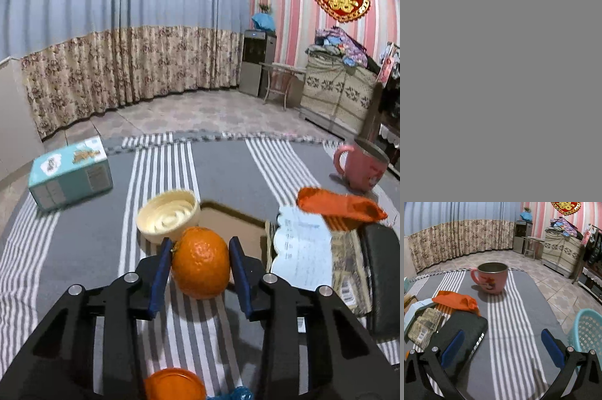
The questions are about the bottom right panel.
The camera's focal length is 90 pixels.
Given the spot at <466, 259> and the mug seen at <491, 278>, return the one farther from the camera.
the spot at <466, 259>

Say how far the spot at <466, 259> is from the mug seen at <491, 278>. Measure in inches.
roughly 79.5 in

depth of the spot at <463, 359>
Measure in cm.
roughly 11.3 cm

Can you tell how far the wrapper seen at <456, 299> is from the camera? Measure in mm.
roughly 209 mm

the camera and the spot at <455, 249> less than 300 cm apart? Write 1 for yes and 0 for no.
1

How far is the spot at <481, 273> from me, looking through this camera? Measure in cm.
roughly 20.5 cm

